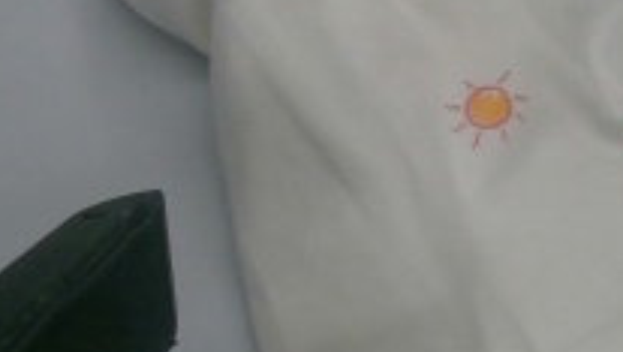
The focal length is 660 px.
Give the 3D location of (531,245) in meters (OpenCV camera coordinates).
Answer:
(0.066, 0.021, 0.190)

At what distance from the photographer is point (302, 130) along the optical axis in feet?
0.549

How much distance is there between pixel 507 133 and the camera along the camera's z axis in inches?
8.31

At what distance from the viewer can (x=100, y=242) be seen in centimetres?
7.9

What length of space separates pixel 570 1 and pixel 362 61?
0.112 meters

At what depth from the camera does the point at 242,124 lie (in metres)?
0.172

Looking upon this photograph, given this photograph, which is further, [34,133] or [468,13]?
[468,13]

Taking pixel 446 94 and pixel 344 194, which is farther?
pixel 446 94

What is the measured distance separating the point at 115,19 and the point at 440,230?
136mm

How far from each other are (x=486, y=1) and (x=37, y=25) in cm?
15.3

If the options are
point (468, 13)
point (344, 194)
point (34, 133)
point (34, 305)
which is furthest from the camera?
point (468, 13)

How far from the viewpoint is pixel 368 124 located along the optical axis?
0.554 ft

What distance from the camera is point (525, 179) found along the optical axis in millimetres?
206

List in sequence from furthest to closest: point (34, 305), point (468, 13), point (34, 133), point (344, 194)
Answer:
point (468, 13) → point (34, 133) → point (344, 194) → point (34, 305)

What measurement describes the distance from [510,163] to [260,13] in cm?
9.2

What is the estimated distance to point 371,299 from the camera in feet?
0.505

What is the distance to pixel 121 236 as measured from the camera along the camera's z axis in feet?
0.267

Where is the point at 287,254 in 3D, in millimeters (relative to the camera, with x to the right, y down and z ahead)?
(-5, 19, 164)

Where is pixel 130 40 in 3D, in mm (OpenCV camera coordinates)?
(-60, -45, 228)

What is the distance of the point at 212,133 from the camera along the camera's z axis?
20.4 cm

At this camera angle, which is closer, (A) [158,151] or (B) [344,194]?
(B) [344,194]

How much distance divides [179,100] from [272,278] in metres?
0.075

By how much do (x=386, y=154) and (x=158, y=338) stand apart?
0.093 meters
